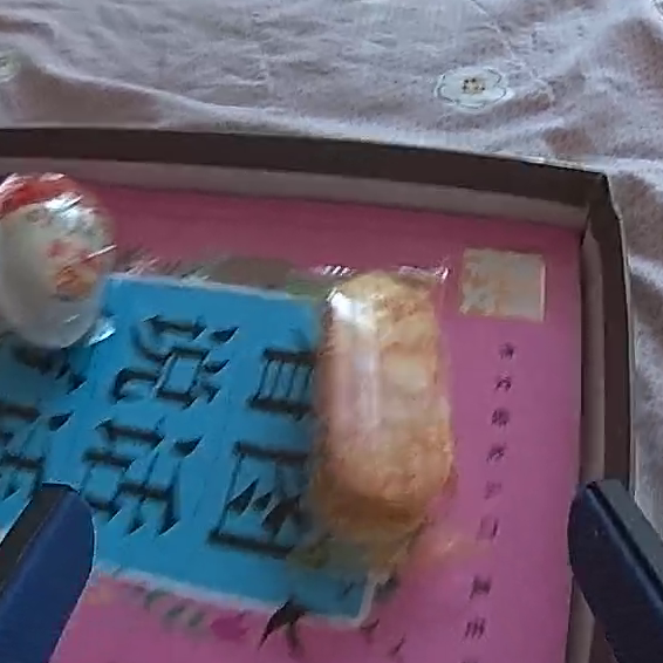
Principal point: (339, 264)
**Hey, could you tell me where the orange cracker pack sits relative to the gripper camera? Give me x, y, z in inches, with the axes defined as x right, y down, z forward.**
(0.5, 1.2, 8.2)

